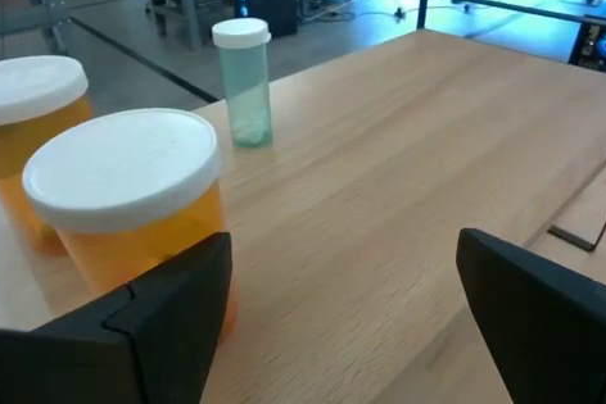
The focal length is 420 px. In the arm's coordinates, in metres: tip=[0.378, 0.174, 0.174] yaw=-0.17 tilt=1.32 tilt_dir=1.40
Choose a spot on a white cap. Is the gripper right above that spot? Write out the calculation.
White cap: pixel (7, 91)
Going straight down, the gripper lands at: (337, 336)
Gap right in the image ≈ -0.107 m
Gap up in the image ≈ 0.046 m
Image right, in the arm's axes = (cos(yaw), sin(yaw)) = (cos(-0.17), sin(-0.17)) = (0.986, -0.169)
Image up, in the arm's axes = (-sin(yaw), cos(yaw)) = (0.169, 0.986)
Move = gap right × image right + gap up × image up = -0.107 × (0.986, -0.169) + 0.046 × (0.169, 0.986) = (-0.098, 0.063) m
Goal = tip + move = (0.378, 0.174) + (-0.098, 0.063) = (0.280, 0.237) m
Distance to move = √((-0.098)² + 0.063²) = 0.117 m
Lined up (within 0.02 m)? 0.117 ≥ 0.02, so no
